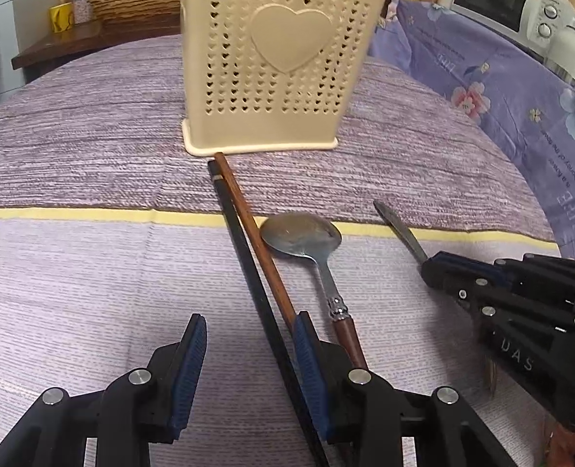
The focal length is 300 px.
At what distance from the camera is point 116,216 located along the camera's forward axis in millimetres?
166

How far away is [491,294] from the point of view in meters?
0.121

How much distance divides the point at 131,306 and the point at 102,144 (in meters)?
0.160

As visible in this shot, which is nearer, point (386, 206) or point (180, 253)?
point (180, 253)

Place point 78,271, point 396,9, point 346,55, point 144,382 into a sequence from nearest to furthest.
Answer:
point 144,382 → point 78,271 → point 346,55 → point 396,9

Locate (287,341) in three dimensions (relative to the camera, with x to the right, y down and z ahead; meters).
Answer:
(0.001, 0.052, 0.138)

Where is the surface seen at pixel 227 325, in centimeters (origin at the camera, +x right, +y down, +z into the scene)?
(-2.8, 4.4, 13.8)

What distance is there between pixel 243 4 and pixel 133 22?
717 millimetres

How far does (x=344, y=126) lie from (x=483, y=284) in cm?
21.7

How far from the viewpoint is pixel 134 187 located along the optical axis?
0.186 m

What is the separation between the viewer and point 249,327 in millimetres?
139

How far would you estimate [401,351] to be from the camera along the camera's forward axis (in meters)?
0.145

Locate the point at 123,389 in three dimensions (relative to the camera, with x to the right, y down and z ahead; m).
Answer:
(-0.043, 0.042, 0.063)

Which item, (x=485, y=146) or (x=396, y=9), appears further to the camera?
(x=396, y=9)

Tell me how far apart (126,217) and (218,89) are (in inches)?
4.13

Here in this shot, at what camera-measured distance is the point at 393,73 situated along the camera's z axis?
488 millimetres

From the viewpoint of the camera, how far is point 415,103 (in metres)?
0.410

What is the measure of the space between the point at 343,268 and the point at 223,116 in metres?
0.135

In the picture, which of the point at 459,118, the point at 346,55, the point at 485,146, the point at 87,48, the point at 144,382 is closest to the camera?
the point at 144,382

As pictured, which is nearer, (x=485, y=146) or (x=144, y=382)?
(x=144, y=382)

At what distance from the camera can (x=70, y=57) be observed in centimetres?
54.1

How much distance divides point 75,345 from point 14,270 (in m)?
0.070

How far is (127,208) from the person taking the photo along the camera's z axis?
172mm
